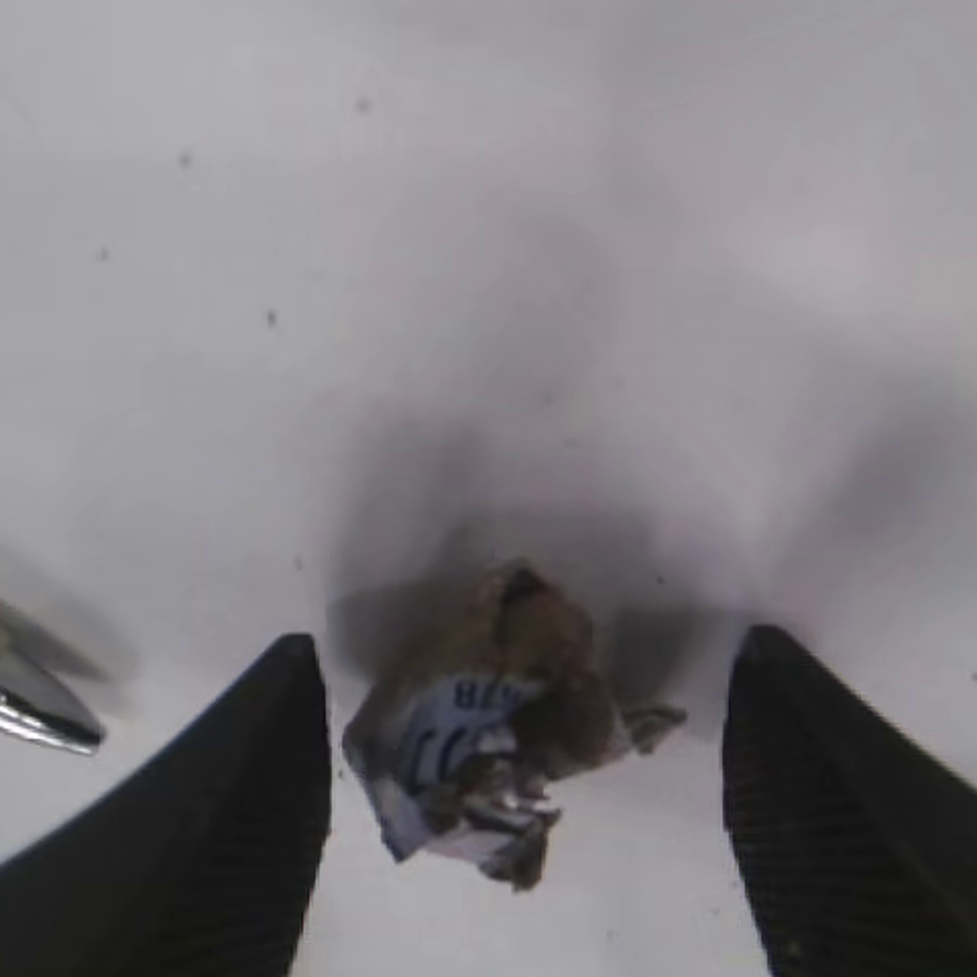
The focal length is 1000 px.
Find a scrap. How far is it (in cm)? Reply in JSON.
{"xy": [475, 743], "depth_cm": 10.2}
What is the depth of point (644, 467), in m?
0.113
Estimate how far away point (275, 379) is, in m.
0.112
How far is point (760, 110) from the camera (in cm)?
9.7
